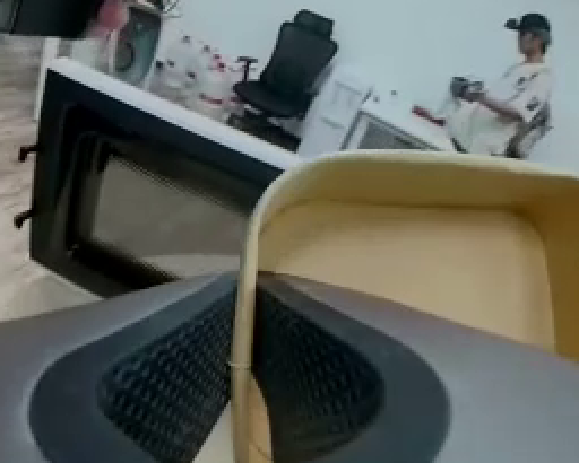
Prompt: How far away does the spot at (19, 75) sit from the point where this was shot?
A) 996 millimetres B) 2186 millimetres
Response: B

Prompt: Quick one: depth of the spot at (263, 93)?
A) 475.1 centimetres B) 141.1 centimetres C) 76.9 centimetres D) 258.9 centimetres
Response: D

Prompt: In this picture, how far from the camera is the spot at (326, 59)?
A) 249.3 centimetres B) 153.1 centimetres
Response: A

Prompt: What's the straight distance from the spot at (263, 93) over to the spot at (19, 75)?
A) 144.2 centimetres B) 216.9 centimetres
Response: B

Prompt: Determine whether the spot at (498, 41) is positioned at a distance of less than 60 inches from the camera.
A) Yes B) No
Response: B

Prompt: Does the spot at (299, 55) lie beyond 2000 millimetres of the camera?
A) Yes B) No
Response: A

